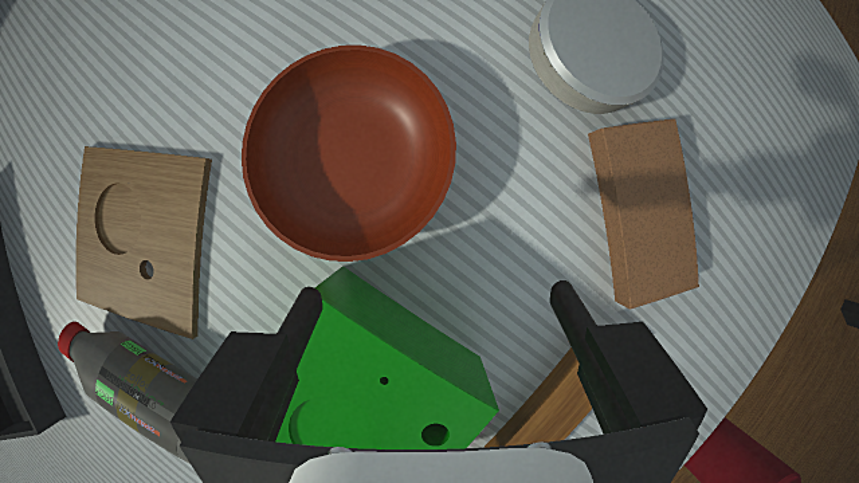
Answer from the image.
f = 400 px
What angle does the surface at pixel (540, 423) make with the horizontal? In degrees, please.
0
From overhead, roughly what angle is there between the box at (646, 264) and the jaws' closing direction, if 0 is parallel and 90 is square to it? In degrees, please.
80
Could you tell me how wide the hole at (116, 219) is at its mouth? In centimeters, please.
5.3
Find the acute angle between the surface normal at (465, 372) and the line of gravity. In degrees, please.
90
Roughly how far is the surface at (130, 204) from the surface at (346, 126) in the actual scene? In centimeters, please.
17.5
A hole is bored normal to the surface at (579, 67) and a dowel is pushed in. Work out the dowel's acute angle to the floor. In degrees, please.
90
